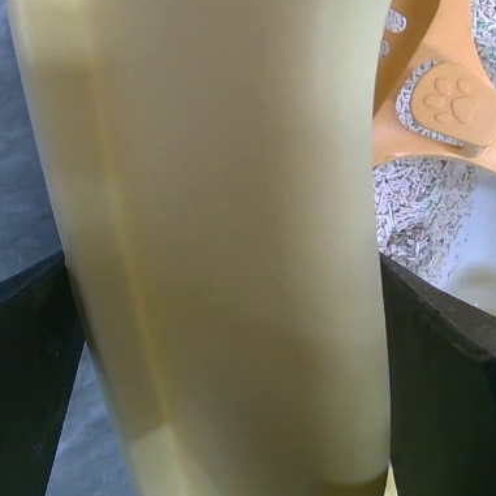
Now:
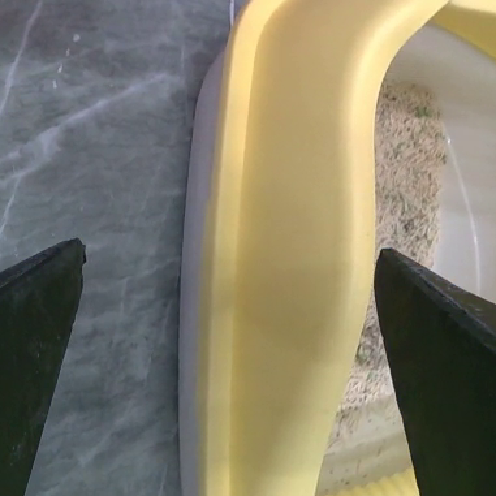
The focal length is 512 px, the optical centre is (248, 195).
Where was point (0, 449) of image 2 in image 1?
on the gripper
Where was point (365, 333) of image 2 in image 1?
hidden
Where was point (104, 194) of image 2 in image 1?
hidden
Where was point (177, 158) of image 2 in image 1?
hidden
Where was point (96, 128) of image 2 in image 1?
hidden
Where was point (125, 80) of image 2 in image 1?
out of view
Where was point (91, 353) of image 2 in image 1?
hidden
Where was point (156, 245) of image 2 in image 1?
hidden
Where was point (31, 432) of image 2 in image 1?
on the gripper
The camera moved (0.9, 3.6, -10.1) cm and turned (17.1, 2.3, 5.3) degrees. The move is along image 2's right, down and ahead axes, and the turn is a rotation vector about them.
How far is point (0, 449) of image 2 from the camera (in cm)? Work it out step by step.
Same point in image 1: it moves with the camera, so can't triangulate
Estimated depth ≈ 10.1 cm
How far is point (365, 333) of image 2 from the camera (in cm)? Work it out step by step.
Same point in image 1: hidden, so can't triangulate
Estimated depth ≈ 37.2 cm
